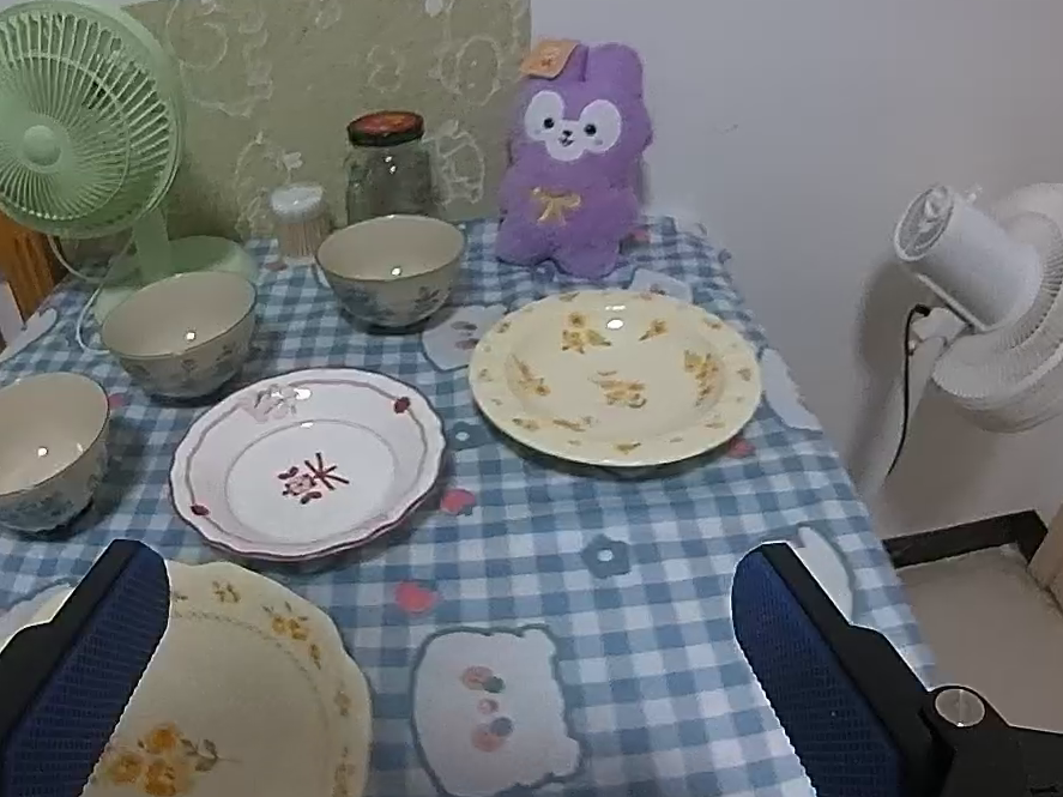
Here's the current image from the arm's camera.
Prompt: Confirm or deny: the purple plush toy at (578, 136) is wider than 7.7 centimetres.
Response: yes

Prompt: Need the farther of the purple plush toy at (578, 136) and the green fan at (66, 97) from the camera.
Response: the purple plush toy

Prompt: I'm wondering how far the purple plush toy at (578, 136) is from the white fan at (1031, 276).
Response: around 50.2 centimetres

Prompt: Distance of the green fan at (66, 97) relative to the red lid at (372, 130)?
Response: around 27.8 centimetres

